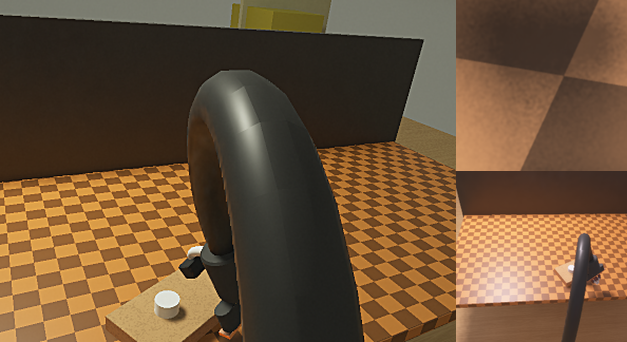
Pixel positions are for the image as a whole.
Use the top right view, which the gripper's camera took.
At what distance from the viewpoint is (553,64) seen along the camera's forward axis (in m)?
0.132

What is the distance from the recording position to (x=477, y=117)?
0.452ft

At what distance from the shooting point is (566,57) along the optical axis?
0.430 ft

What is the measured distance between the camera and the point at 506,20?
121mm
